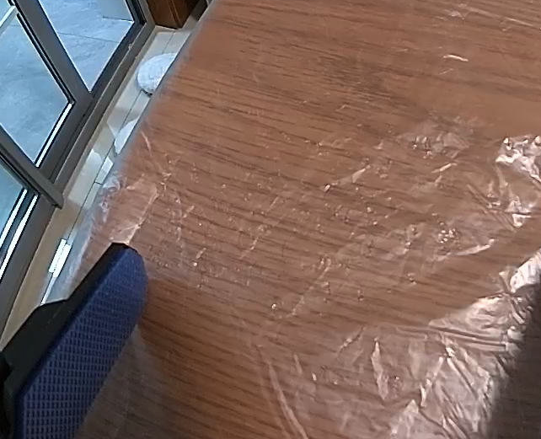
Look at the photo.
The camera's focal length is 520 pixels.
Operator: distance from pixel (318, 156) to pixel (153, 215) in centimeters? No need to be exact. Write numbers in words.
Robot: four centimetres
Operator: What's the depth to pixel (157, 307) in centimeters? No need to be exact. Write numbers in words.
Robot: twelve centimetres
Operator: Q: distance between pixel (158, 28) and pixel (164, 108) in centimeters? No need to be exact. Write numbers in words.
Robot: one hundred twenty-four centimetres
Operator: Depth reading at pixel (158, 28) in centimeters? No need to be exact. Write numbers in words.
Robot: one hundred twenty-seven centimetres
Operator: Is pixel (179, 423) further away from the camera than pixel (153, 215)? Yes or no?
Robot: no
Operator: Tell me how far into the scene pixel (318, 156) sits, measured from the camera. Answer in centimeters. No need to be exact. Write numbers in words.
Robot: thirteen centimetres
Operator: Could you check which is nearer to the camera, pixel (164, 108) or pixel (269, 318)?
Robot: pixel (269, 318)
